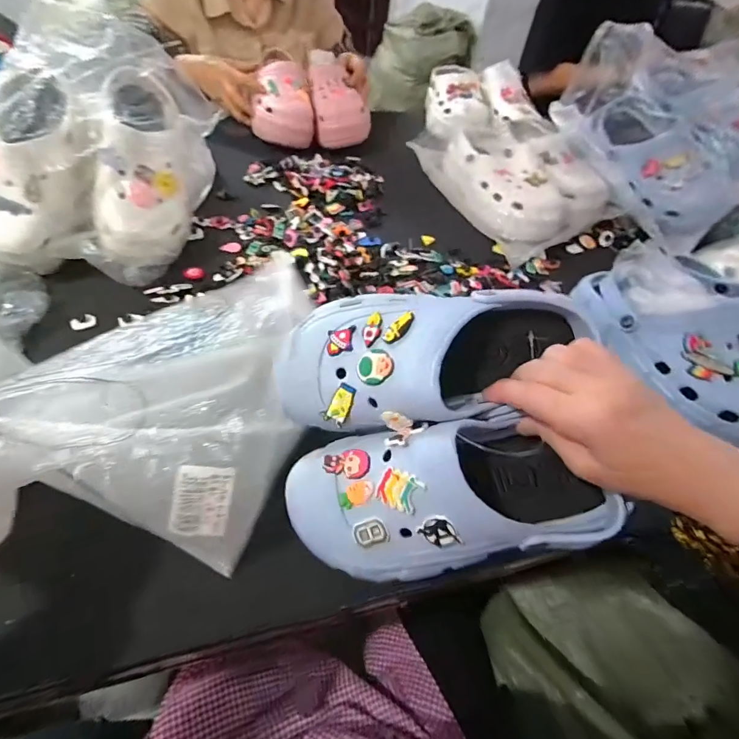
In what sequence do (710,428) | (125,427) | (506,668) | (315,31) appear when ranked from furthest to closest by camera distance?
(315,31)
(506,668)
(710,428)
(125,427)

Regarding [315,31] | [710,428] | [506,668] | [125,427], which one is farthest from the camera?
[315,31]

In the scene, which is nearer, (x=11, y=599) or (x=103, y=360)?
(x=103, y=360)

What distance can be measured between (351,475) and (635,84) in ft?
2.809

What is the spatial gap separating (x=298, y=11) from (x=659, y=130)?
0.848m

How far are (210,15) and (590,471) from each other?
1.137m

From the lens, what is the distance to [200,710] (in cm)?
48.5

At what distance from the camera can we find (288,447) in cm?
36.4

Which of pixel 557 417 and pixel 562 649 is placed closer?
pixel 557 417

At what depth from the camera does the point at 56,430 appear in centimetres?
28.7

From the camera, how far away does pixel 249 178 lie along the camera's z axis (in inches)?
28.91

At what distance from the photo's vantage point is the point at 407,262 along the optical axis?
2.050 feet

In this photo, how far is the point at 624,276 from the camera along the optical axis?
536 mm

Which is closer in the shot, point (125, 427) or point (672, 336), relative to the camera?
point (125, 427)

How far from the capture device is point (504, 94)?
92.1 cm

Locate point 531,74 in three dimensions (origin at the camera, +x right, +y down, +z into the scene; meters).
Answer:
(0.504, -0.931, 1.320)

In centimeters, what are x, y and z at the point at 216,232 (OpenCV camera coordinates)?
(-23.8, -21.4, 63.2)

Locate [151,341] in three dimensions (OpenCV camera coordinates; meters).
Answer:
(-0.163, -0.022, 0.304)

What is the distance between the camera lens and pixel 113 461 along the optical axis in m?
0.283

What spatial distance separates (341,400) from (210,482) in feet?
0.368

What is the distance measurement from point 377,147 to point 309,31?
360mm

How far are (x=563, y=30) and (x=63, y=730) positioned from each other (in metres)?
1.882

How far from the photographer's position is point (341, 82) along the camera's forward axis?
0.823 meters
